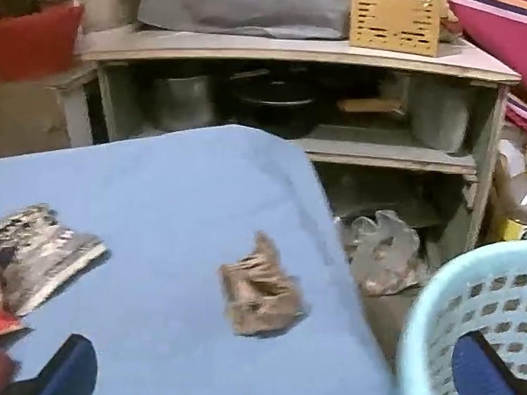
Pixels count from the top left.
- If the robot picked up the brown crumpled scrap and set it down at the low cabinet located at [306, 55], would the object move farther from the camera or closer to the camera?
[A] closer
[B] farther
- B
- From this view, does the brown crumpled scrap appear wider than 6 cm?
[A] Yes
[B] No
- B
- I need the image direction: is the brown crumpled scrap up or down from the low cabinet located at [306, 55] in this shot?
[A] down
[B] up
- A
